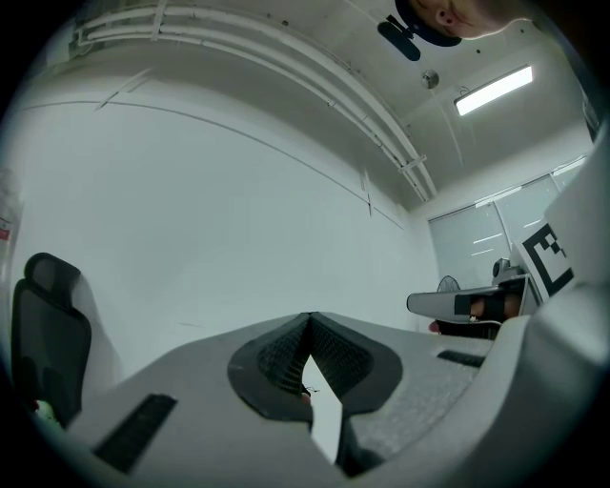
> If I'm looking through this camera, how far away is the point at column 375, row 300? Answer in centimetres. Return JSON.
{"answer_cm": 107.6}
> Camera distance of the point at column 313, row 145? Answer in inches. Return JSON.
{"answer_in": 45.4}
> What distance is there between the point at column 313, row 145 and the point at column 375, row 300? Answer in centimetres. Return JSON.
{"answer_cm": 144.9}
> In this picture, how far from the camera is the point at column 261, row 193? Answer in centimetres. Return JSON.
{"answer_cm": 75.5}
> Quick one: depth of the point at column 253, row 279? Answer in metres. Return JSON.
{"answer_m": 0.624}
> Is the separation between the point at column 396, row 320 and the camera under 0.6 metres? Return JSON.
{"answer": false}
